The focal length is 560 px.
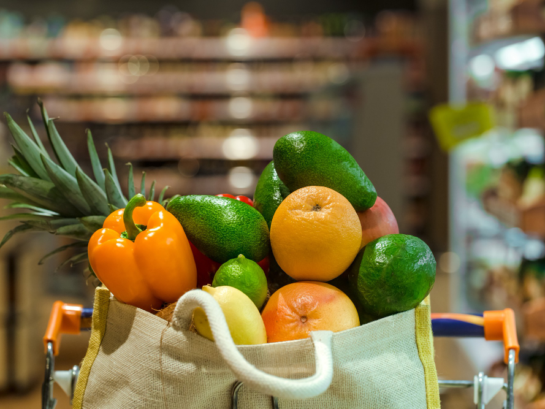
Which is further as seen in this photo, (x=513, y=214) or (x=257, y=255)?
(x=513, y=214)

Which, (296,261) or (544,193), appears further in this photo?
(544,193)

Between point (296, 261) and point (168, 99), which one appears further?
point (168, 99)

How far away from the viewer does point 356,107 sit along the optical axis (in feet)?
10.9

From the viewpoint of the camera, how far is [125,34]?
7.14 metres

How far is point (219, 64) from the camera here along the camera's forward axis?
23.7 feet

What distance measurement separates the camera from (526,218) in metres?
2.26

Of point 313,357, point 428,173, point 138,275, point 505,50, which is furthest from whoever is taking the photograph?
point 428,173

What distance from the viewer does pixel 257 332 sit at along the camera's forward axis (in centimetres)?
65

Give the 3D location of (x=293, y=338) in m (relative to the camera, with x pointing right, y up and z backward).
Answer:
(0.03, -0.16, -0.66)

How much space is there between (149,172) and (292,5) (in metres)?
2.98

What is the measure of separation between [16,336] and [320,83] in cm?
487

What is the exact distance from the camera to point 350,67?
699 centimetres

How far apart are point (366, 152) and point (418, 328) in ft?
8.65

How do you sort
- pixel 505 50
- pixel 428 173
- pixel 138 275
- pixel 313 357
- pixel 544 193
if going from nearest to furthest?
pixel 313 357
pixel 138 275
pixel 544 193
pixel 505 50
pixel 428 173

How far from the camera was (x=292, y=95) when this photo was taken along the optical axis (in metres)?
7.40

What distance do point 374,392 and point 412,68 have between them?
694 centimetres

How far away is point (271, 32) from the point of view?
722 cm

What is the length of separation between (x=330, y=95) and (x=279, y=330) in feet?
10.9

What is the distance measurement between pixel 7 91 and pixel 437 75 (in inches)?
187

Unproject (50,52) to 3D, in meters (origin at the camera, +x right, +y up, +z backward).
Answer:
(-2.77, 1.90, -7.05)

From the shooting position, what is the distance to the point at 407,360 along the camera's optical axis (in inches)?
26.8

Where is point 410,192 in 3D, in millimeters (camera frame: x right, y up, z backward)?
(1779, 158, -7273)
